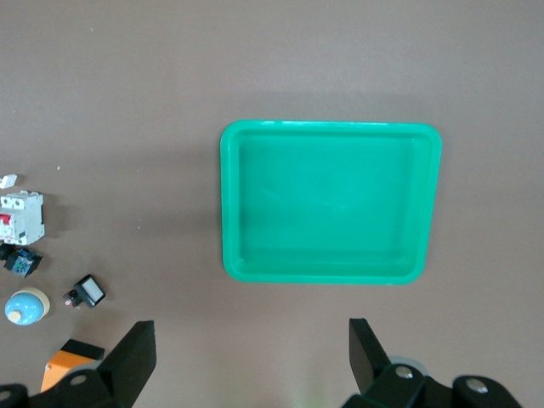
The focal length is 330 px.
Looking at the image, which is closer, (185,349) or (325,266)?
(325,266)

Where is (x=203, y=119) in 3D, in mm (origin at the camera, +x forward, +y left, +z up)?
(508, 109, 133)

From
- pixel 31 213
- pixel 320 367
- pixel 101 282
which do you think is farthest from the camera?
pixel 320 367

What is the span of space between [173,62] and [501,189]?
21.77 inches

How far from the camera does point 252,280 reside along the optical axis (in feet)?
1.81

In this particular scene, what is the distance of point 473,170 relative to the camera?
0.52m

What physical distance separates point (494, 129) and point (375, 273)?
0.29 m

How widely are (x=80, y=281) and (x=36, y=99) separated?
11.98 inches

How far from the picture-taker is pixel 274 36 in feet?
1.56

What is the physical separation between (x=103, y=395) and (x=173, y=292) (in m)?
0.52

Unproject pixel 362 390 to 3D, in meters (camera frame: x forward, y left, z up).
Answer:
(0.119, -0.032, -0.067)

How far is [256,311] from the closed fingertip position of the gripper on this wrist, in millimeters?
451

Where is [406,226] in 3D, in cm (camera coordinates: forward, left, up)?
(54.7, -22.1, -3.5)

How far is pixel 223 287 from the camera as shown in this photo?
1.915 ft

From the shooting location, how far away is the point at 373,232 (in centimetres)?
55.3

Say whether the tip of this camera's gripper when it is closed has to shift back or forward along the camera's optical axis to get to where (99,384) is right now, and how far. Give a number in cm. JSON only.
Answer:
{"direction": "back", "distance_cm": 6.3}

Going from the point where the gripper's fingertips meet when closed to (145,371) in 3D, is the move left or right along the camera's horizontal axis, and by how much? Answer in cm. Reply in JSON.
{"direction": "left", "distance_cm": 4.3}

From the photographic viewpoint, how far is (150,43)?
481 mm

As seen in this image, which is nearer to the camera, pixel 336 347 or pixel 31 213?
pixel 31 213

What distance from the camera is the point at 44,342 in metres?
0.62

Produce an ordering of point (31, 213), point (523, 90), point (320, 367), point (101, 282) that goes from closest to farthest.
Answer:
point (523, 90), point (31, 213), point (101, 282), point (320, 367)

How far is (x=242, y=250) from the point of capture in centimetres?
56.5

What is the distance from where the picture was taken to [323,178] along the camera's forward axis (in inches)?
20.90

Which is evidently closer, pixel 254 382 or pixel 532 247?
pixel 532 247

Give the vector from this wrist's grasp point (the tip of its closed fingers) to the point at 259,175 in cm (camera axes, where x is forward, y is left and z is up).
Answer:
(36.8, 1.2, 10.8)

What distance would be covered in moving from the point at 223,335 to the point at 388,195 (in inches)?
15.29

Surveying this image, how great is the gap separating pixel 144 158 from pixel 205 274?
222mm
